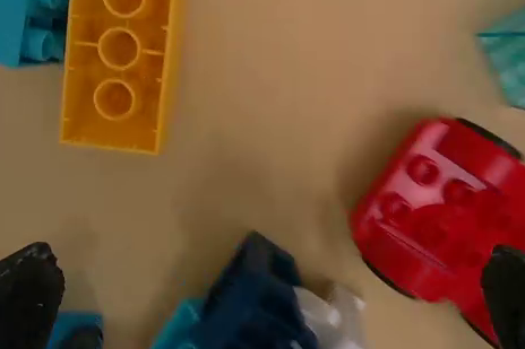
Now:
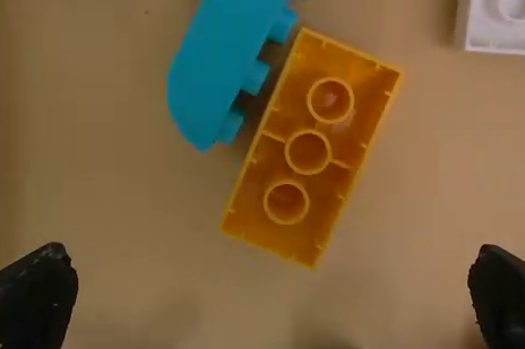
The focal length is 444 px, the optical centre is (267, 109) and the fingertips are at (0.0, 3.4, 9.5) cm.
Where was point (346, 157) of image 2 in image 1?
[155, 44]
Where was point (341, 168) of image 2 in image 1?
[153, 55]
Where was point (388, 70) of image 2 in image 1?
out of view
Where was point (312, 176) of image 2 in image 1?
[130, 69]
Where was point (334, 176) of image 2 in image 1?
[150, 64]
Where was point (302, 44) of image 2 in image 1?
out of view
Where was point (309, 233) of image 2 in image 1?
[143, 121]
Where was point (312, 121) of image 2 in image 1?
[115, 19]
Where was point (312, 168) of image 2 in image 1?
[128, 62]
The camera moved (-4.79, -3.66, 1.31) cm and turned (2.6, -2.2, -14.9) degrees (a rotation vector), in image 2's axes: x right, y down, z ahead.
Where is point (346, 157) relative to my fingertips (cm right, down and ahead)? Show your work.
Same point in image 1: (155, 44)
Lens distortion: small
Corrected for the turn = (155, 44) rotated by (-2.6, 2.2, 14.9) degrees = (191, 41)
Shift in x = 191 − 346 = -155 px
Pixels from centre = 191 − 267 = -76 px
Depth = (focal length × move right − pixels from centre × move ahead) / shift = (444 × (-4.79) − (-76) × 1.31) / (-155) = (-2126.76 − (-99.56)) / (-155) = -2027.2 / (-155) = 13.1 cm
Right of the camera = (x − centre x) × depth / focal length = (346 − 267) × 13.1 / 444 = 2.3 cm
Down from the camera = (y − centre y) × depth / focal length = (157 − 109) × 13.1 / 444 = 1.4 cm
From the fingertips = (right, down, depth) − fingertips = (2.3, 1.4, 13.1) − (0.0, 3.4, 9.5) = (2.3, -2.0, 3.6) cm
Between the fingers? no
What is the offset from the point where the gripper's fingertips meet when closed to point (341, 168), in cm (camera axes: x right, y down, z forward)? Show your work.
Same point in image 1: (153, 55)
Lens distortion: small
Corrected for the turn = (153, 55) rotated by (-2.6, 2.2, 14.9) degrees = (186, 51)
Shift in x = 186 − 341 = -155 px
Pixels from centre = 186 − 267 = -81 px
Depth = (focal length × move right − pixels from centre × move ahead) / shift = (444 × (-4.79) − (-81) × 1.31) / (-155) = (-2126.76 − (-106.11)) / (-155) = -2020.65 / (-155) = 13.0 cm
Right of the camera = (x − centre x) × depth / focal length = (341 − 267) × 13.0 / 444 = 2.2 cm
Down from the camera = (y − centre y) × depth / focal length = (168 − 109) × 13.0 / 444 = 1.7 cm
From the fingertips = (right, down, depth) − fingertips = (2.2, 1.7, 13.0) − (0.0, 3.4, 9.5) = (2.2, -1.7, 3.5) cm
Between the fingers? no
